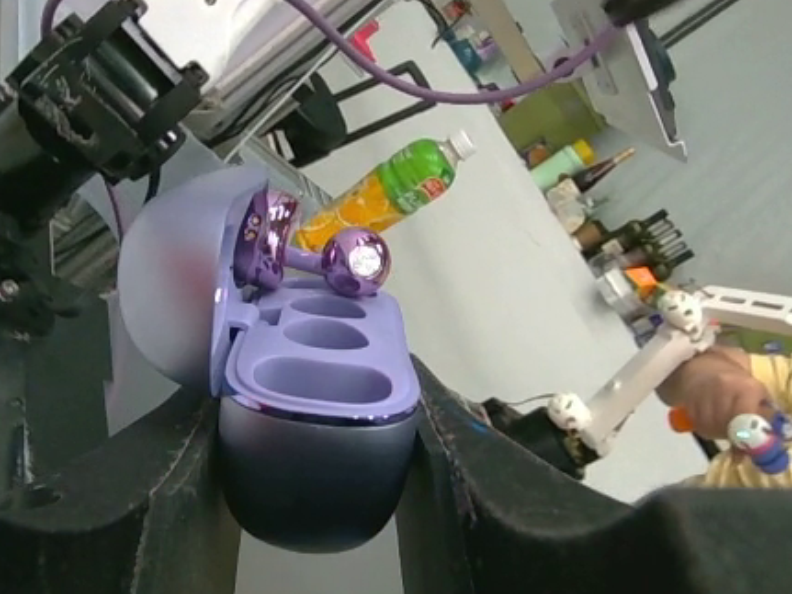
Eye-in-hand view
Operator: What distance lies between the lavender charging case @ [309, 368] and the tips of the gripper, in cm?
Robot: 5.0
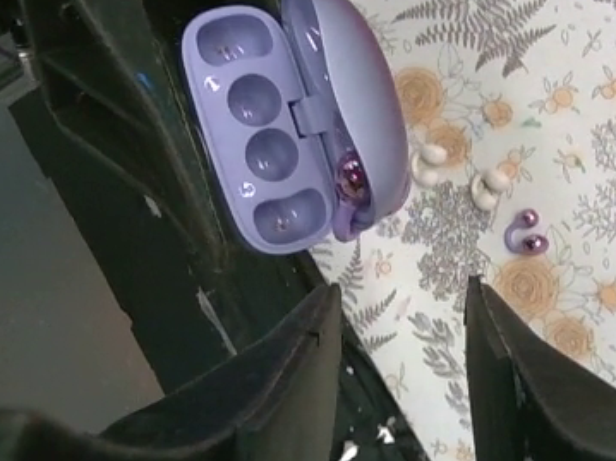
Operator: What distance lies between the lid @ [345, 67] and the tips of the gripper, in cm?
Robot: 5.4
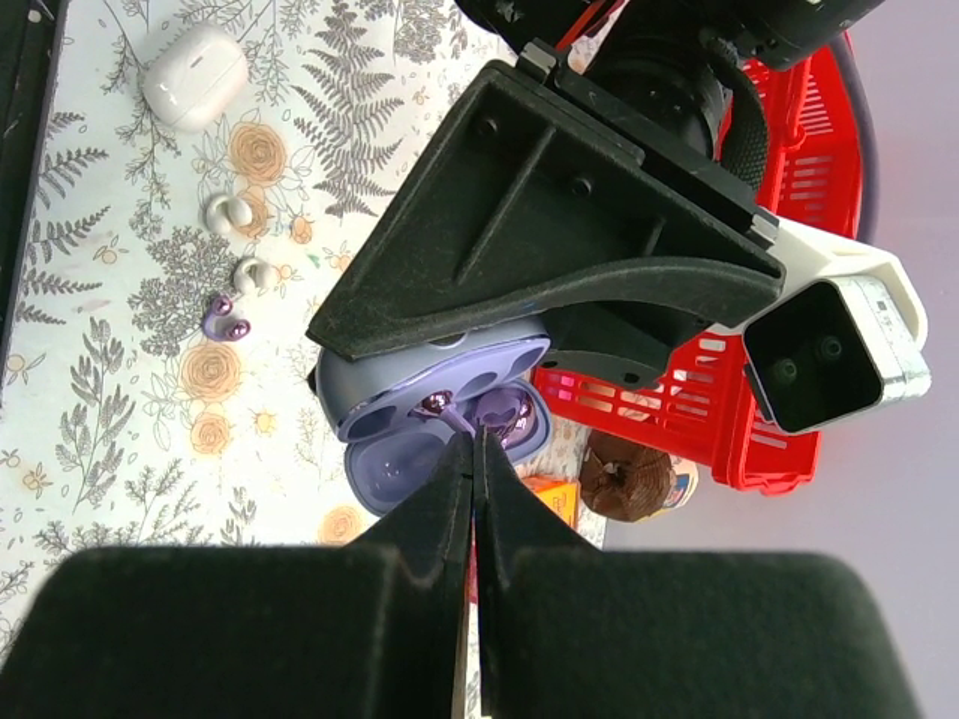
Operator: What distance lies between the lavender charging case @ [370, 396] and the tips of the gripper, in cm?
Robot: 3.0
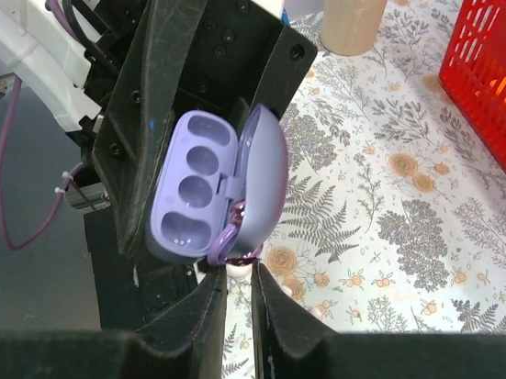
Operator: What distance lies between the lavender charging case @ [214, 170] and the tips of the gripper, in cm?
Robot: 4.2
